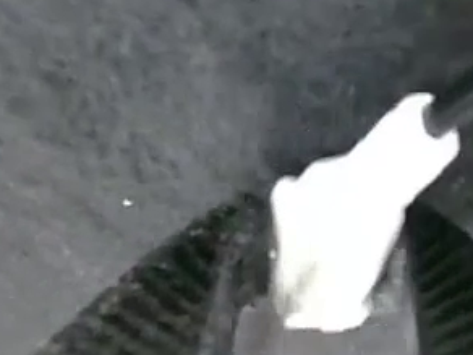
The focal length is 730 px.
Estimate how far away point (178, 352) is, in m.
0.093
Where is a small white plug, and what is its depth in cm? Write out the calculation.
Pixel: (336, 229)
Opposite edges: (292, 175), (399, 233)
Size in the image = √((399 - 292)² + (233 - 175)²) = 122 px
Real size ≈ 2.0 cm
Depth = focal length × real size / size in the image = 730 × 2.0 / 122 = 12.0 cm
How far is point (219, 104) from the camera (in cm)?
10.9
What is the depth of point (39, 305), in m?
0.182
